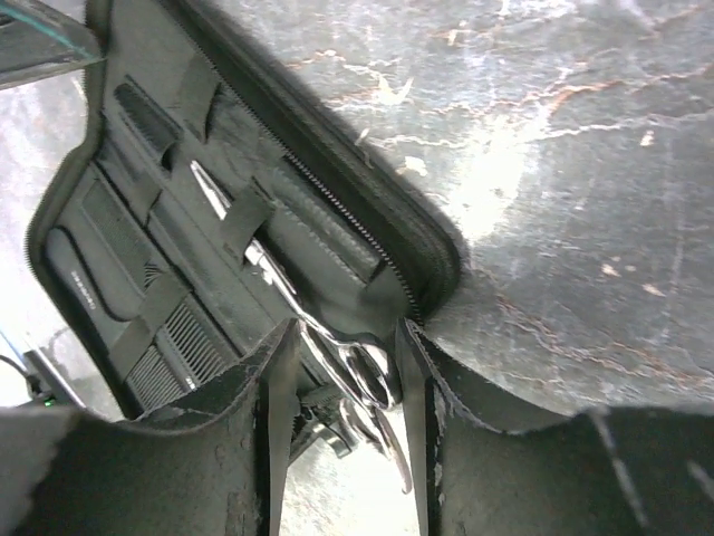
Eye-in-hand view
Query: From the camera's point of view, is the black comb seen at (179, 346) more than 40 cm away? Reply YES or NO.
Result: NO
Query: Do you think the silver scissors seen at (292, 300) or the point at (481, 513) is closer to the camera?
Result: point at (481, 513)
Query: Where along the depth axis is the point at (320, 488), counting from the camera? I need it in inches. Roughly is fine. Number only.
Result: 9
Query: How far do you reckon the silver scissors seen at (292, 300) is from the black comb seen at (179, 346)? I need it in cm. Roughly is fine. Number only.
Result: 10
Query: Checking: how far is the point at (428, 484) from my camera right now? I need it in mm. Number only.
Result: 89
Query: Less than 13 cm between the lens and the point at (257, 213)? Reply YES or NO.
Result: NO
